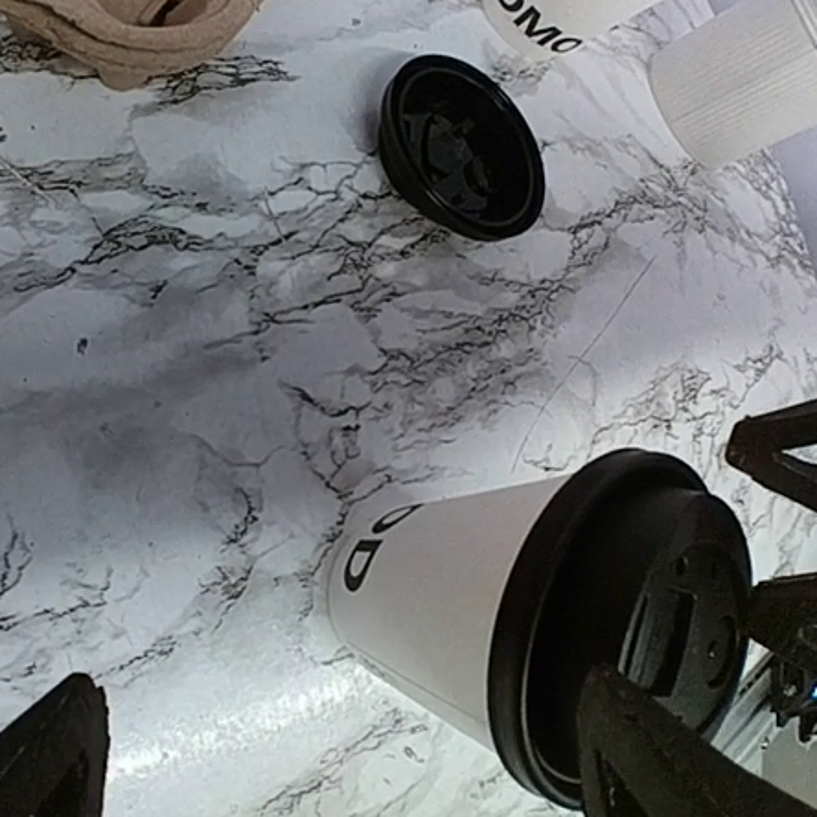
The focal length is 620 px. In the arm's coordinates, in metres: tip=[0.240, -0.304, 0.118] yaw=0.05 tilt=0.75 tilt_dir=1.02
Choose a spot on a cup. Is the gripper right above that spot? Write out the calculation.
Cup: at (471, 606)
Spot straight below the gripper: (183, 605)
Offset right in the image ≈ 0.042 m
Offset up in the image ≈ 0.011 m
Image right, in the arm's axes = (cos(yaw), sin(yaw)) = (cos(0.05), sin(0.05)) = (0.999, 0.050)
Image up, in the arm's axes = (-sin(yaw), cos(yaw)) = (-0.050, 0.999)
Move = offset right × image right + offset up × image up = 0.042 × (0.999, 0.050) + 0.011 × (-0.050, 0.999) = (0.041, 0.013) m
New position = tip + move = (0.240, -0.304) + (0.041, 0.013) = (0.281, -0.291) m
Distance to move = √(0.041² + 0.013²) = 0.043 m
Lined up (within 0.02 m)? 0.043 ≥ 0.02, so no
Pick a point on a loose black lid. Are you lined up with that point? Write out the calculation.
Loose black lid: at (462, 146)
Spot straight below the gripper: (183, 605)
Offset right in the image ≈ 0.125 m
Offset up in the image ≈ 0.193 m
Image right, in the arm's axes = (cos(yaw), sin(yaw)) = (cos(0.05), sin(0.05)) = (0.999, 0.050)
Image up, in the arm's axes = (-sin(yaw), cos(yaw)) = (-0.050, 0.999)
Move = offset right × image right + offset up × image up = 0.125 × (0.999, 0.050) + 0.193 × (-0.050, 0.999) = (0.115, 0.199) m
New position = tip + move = (0.240, -0.304) + (0.115, 0.199) = (0.355, -0.105) m
Distance to move = √(0.115² + 0.199²) = 0.230 m
Lined up (within 0.02 m)? 0.230 ≥ 0.02, so no
